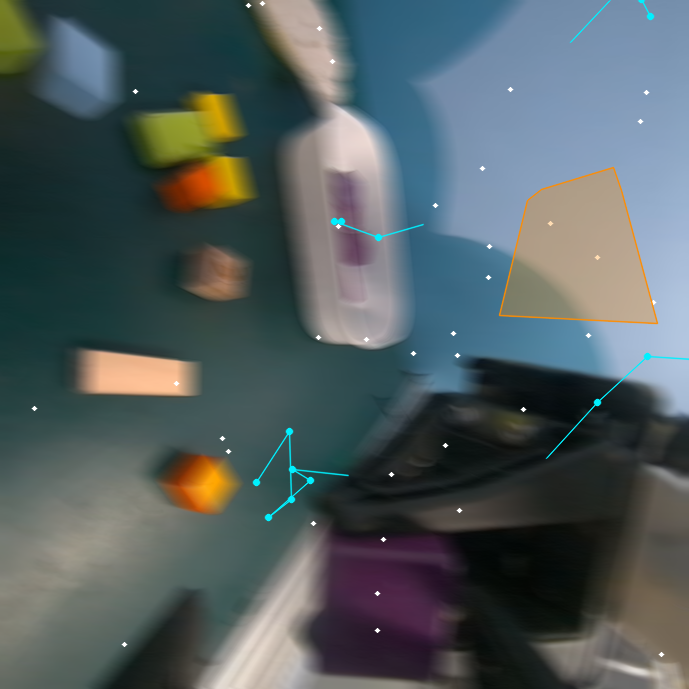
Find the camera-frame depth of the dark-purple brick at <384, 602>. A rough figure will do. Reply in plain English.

Close to 4 inches.

